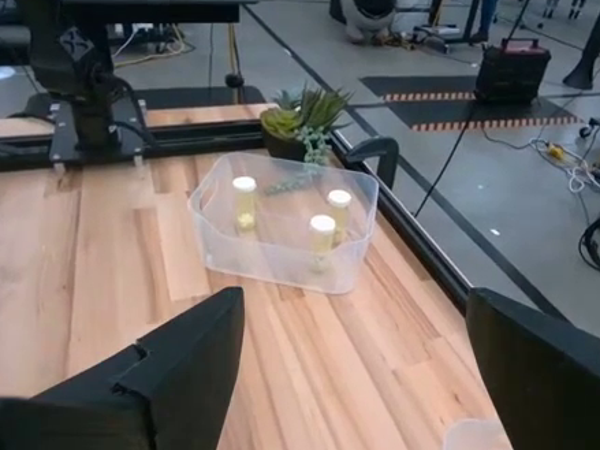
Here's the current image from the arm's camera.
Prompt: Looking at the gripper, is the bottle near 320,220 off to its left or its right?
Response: left

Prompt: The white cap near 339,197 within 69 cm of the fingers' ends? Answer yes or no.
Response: yes

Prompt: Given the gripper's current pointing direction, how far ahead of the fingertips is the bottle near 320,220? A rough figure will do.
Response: about 36 cm

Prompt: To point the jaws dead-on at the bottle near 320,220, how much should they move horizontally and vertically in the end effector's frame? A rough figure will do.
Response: left: 1 cm, then down: 11 cm

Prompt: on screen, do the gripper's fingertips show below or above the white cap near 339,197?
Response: below

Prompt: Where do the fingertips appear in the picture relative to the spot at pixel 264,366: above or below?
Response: above

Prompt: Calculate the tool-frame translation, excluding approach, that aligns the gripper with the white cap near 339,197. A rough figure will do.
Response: right: 1 cm, then down: 10 cm

